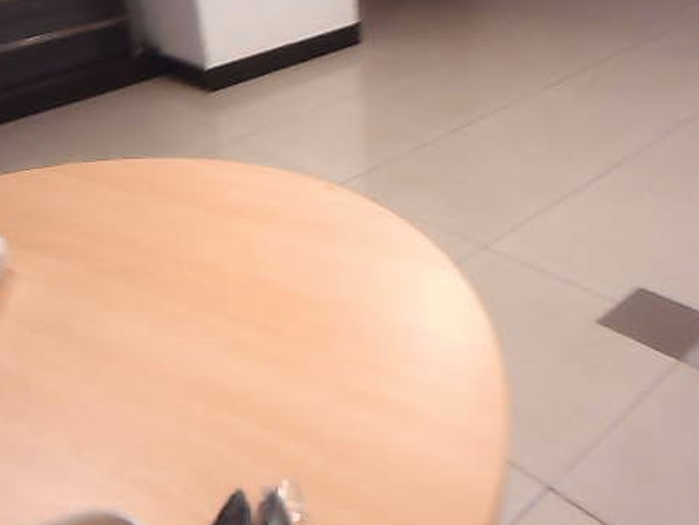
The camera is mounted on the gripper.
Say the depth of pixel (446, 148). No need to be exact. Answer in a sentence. The estimated depth of pixel (446, 148) from the camera is 2.8 m.
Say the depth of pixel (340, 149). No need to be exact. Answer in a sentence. The estimated depth of pixel (340, 149) from the camera is 2.8 m.
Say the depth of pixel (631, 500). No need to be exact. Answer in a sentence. The estimated depth of pixel (631, 500) from the camera is 1.4 m.
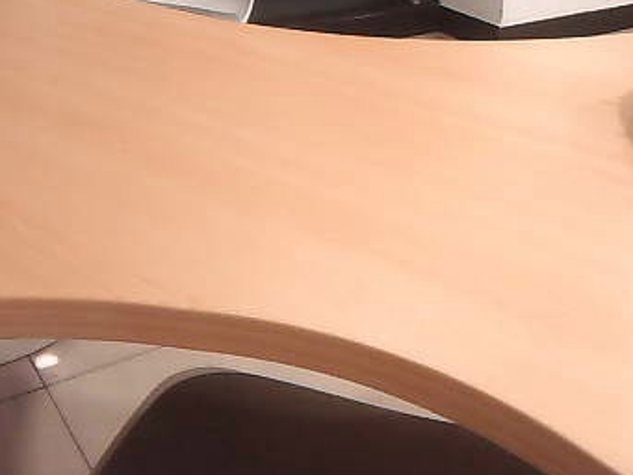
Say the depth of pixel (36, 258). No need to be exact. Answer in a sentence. The estimated depth of pixel (36, 258) from the camera is 0.5 m.
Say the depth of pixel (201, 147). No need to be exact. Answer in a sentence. The estimated depth of pixel (201, 147) from the camera is 0.6 m.
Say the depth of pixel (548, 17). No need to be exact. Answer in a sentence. The estimated depth of pixel (548, 17) from the camera is 3.4 m.
